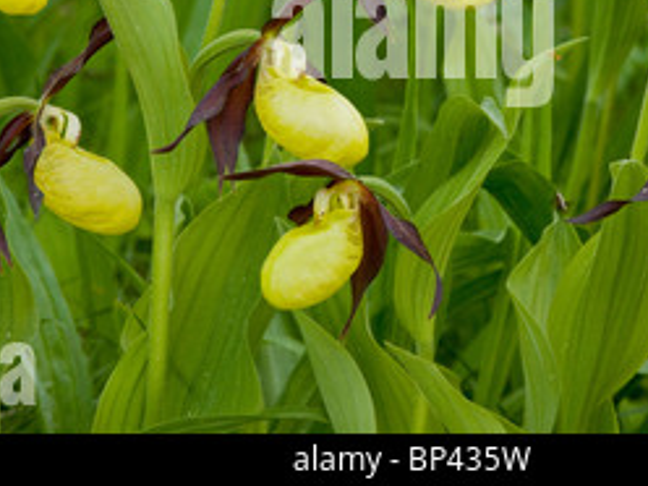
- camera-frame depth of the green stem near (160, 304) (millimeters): 807
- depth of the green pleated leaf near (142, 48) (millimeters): 783
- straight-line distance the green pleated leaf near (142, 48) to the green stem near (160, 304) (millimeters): 95
